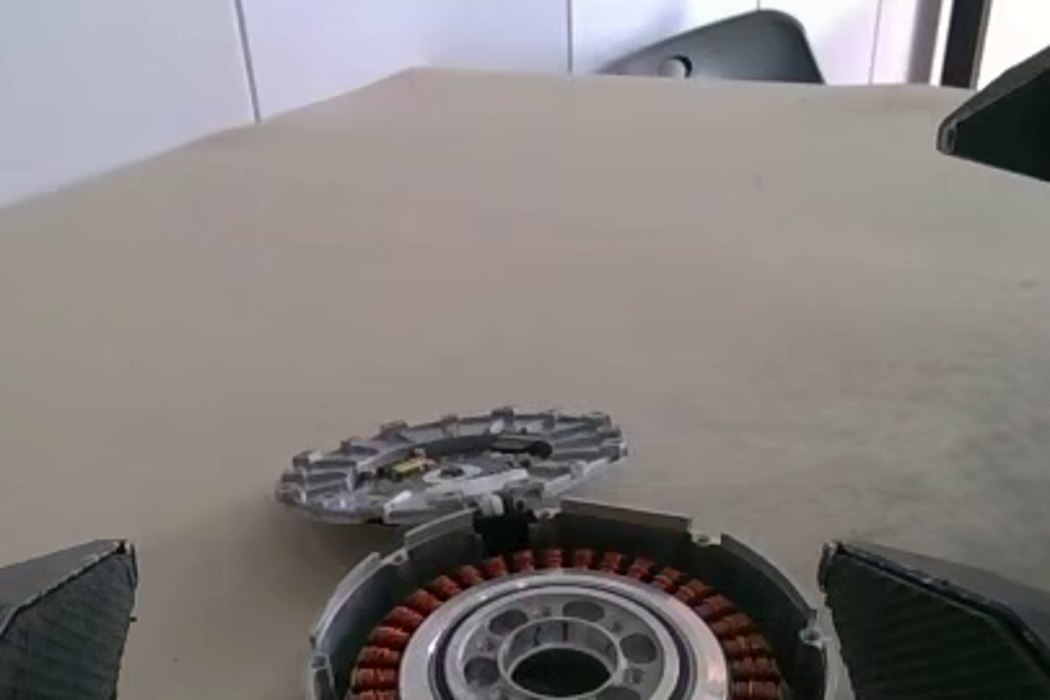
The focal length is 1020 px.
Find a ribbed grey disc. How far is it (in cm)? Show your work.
Pixel: (416, 470)
Edge pixels: (277, 491), (624, 442)
Apparent size = sqrt((624 - 277)^2 + (491 - 442)^2) = 350 px
Real size ≈ 8.7 cm
Distance from the camera = focal length * real size / apparent size = 1020 * 8.7 / 350 = 25.4 cm
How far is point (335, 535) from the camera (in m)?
0.27
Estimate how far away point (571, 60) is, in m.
0.93
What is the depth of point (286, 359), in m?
0.36
